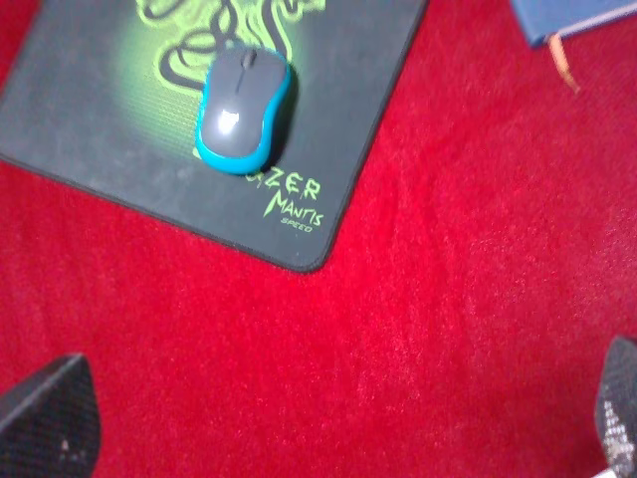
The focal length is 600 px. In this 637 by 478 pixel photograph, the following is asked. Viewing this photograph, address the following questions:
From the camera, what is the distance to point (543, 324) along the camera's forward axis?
0.431m

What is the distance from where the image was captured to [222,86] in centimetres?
42.3

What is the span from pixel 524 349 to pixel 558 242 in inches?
3.19

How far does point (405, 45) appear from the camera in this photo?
462 millimetres

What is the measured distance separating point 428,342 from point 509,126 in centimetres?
17.1

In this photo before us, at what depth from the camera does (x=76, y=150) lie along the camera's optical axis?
0.458m

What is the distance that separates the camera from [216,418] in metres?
0.427

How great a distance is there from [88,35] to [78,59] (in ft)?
0.066

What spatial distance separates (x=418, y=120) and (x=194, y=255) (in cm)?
19.5

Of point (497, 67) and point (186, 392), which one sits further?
point (497, 67)

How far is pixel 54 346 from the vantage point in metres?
0.439

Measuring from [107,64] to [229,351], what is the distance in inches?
9.30

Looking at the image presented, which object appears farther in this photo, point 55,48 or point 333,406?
point 55,48

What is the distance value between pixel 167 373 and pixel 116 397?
0.127 ft

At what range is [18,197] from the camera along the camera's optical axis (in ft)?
1.501

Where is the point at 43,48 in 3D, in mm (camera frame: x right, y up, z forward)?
(-211, 144, 469)

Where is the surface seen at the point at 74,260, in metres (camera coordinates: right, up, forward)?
(-0.179, -0.018, 0.449)

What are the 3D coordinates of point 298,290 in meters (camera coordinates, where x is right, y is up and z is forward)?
(-0.014, -0.040, 0.440)

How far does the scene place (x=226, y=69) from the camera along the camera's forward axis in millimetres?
429

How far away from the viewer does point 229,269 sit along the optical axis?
0.444m

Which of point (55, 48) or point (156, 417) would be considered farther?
point (55, 48)
